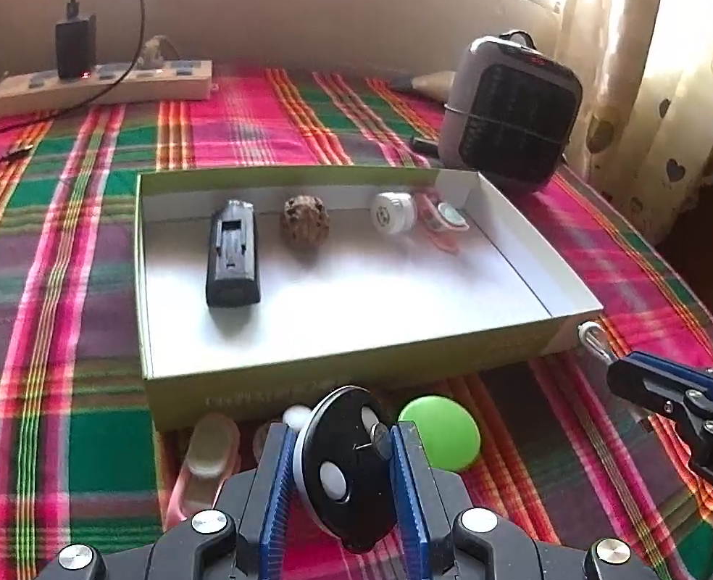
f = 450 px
Prompt: The green cap near (440, 433) vs the pink holder near (204, 466): is the first one nearer the camera?
Response: no

Prompt: The spot at (648, 345) farther than the black disc near (348, 470) by?
Response: 18.3cm

Prompt: Depth to the spot at (100, 525), please.
Response: 12.7cm

Prompt: Could you check which is nearer to the camera, the spot at (403, 386) or the spot at (237, 385)?
Response: the spot at (237, 385)

Prompt: Give the range difference of the spot at (594, 122) relative to the spot at (245, 285).
Response: 30.8cm

Prompt: What distance is the spot at (314, 254) from the camera at?
Response: 26.1cm

